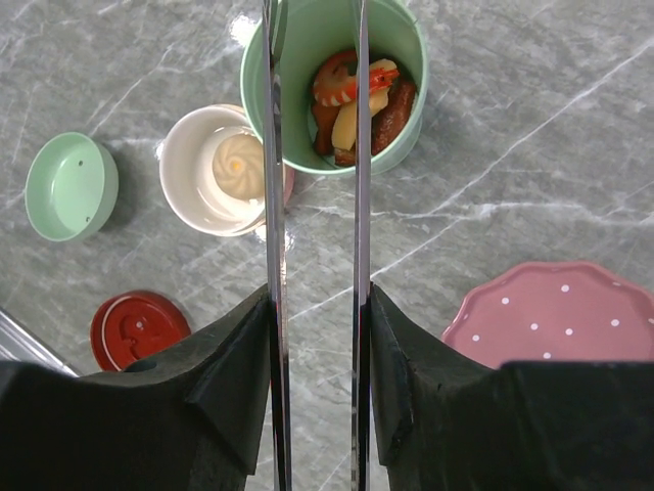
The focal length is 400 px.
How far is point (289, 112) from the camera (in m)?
0.29
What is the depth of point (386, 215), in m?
0.38
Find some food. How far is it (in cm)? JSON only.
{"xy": [347, 125], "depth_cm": 30.2}
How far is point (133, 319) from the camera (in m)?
0.45
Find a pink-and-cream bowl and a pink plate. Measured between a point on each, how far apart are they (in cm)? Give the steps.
Pink-and-cream bowl: pixel (188, 166), depth ≈ 37.9 cm
Pink plate: pixel (562, 307), depth ≈ 35.5 cm
Offset across the image ≈ 36.6 cm
Depth offset = 37.9 - 35.5 = 2.4 cm
Straight-line distance = sqrt(offset across the image^2 + depth offset^2) = sqrt(36.6^2 + 2.4^2) = 36.7 cm
